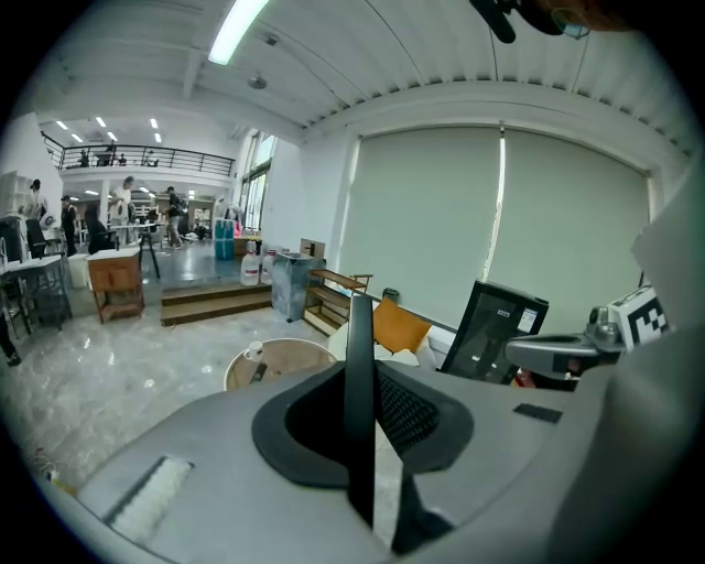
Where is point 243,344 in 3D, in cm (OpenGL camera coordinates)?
(-103.9, -56.9, -132.3)

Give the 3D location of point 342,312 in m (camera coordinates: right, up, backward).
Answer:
(-0.167, -0.352, -1.977)

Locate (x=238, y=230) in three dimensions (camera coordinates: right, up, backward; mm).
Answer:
(-3364, 1507, -4069)

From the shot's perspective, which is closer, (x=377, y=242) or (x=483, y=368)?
(x=483, y=368)

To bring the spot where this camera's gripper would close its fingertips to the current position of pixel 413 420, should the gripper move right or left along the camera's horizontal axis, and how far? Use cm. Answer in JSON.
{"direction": "right", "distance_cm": 1.9}

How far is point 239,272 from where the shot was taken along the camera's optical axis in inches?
95.47

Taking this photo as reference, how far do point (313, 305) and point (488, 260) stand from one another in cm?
193.5

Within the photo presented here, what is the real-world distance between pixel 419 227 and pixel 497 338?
48.15 inches

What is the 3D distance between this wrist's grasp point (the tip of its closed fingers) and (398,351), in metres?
1.293

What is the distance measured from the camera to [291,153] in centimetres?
234.4

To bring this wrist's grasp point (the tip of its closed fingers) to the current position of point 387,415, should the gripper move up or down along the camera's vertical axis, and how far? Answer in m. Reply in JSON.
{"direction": "down", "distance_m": 0.021}

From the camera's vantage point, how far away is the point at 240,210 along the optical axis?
428.0 cm

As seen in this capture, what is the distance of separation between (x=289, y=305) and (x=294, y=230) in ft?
4.120

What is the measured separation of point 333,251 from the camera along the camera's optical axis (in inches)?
82.15

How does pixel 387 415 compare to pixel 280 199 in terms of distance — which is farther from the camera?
pixel 280 199

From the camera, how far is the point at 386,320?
1.425 m

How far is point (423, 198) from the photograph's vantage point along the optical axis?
57.68 inches

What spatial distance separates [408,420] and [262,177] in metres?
5.234

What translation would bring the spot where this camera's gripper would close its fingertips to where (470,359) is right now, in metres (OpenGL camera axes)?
(0.583, -0.341, -0.600)

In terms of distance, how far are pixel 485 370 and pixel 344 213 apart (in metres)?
2.066

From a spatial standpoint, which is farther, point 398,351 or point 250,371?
point 398,351

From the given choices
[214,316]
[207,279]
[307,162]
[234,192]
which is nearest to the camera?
[214,316]

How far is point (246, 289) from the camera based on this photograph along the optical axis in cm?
204.0

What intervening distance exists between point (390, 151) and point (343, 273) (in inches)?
63.27

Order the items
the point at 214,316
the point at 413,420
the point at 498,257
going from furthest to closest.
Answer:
the point at 214,316 → the point at 498,257 → the point at 413,420

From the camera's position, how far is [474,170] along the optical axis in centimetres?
113.6

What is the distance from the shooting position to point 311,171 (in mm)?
2093
